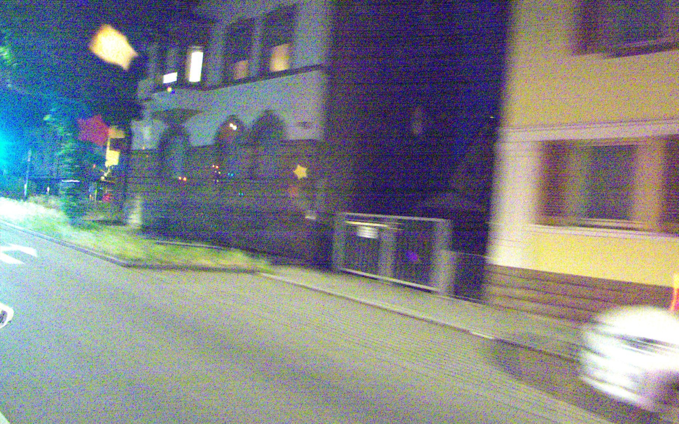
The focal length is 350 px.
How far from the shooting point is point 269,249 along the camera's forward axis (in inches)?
395

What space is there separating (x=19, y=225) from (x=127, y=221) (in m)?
3.73

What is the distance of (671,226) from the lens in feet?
18.4

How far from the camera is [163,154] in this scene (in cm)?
1331

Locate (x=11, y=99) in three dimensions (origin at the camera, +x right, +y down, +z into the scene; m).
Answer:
(-29.20, -10.45, 30.92)

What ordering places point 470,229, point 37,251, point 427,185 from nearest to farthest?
point 37,251 → point 470,229 → point 427,185

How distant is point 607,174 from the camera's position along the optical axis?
6.51m

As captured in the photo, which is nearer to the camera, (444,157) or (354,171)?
(354,171)

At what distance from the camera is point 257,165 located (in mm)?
10785

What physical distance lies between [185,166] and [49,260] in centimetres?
617

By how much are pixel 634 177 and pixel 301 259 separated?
24.1 ft

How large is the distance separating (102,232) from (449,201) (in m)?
11.2

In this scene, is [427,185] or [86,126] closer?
[86,126]

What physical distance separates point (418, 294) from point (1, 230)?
11207 millimetres

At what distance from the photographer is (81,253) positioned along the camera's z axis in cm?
798

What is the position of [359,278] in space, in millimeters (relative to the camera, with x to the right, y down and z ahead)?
(437, 1330, 8479)

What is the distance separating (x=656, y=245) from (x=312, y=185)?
7.24 metres

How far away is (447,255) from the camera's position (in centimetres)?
751

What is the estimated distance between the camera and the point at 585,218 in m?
6.49

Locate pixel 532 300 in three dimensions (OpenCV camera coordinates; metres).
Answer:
(3.66, 1.45, 6.68)

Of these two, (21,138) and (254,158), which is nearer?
(254,158)

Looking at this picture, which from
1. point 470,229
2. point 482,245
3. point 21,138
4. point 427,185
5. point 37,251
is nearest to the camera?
point 37,251

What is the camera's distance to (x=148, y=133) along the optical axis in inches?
543
